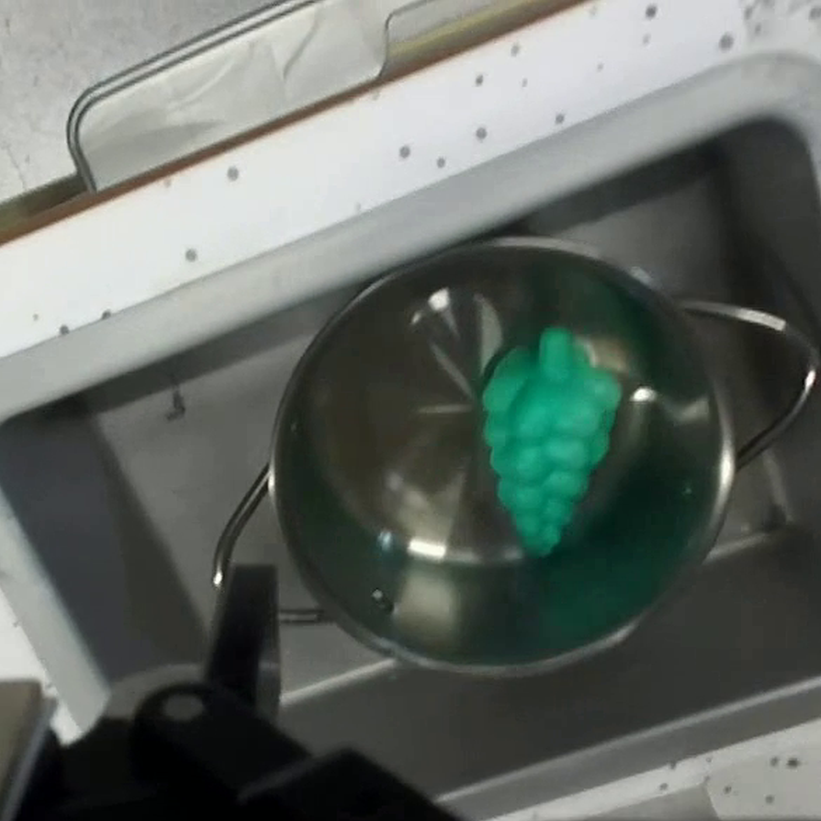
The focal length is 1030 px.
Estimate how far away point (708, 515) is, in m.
0.278
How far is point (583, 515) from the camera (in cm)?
30.3
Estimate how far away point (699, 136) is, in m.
0.238
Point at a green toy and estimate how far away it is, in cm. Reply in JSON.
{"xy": [550, 431], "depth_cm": 28.7}
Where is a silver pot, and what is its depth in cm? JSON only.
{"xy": [382, 383], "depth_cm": 30.0}
